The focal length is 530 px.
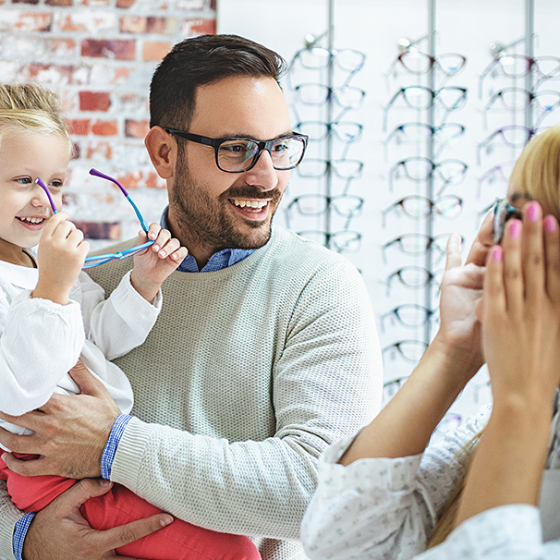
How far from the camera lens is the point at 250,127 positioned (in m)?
1.41

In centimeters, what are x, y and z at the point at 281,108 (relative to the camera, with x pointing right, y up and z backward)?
(0, 47, -146)

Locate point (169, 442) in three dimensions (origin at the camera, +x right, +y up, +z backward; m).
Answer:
(-0.23, -0.34, -1.13)

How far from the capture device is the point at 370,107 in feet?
9.14

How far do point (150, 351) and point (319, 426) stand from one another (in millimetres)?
516

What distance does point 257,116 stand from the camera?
1.41 m

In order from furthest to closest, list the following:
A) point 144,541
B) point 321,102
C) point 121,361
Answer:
point 321,102, point 121,361, point 144,541

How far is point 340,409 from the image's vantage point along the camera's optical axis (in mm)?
1176

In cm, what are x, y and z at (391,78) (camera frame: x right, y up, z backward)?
(58, 105, -278)

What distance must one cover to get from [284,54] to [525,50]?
1295mm

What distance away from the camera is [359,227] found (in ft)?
9.25

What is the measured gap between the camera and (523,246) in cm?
72

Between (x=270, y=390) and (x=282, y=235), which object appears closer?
(x=270, y=390)

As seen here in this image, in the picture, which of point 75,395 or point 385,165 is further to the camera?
point 385,165

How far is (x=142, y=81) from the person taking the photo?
8.34 feet

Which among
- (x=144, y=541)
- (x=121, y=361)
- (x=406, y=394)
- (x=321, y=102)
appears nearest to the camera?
(x=406, y=394)

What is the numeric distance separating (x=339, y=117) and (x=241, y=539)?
217 cm

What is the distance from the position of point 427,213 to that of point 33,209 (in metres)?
2.09

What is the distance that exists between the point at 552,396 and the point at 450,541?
230mm

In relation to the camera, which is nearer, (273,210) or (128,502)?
(128,502)

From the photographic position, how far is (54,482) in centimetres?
118

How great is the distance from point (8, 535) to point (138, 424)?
1.35 ft

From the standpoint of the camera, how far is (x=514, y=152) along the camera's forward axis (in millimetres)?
2857
